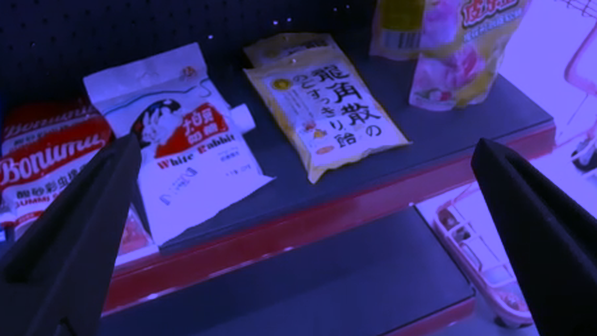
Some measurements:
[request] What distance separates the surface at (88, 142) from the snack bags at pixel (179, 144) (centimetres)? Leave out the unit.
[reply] 9.0
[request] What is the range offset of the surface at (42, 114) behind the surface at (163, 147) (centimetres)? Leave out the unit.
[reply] 7.1
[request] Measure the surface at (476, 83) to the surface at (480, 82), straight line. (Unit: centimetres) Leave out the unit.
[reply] 0.7
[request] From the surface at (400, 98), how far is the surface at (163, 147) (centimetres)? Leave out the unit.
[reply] 31.3
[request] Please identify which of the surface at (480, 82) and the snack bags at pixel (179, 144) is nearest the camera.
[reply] snack bags at pixel (179, 144)
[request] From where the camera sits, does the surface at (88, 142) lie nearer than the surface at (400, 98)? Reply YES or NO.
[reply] YES
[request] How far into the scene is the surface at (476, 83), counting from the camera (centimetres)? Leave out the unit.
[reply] 54.7
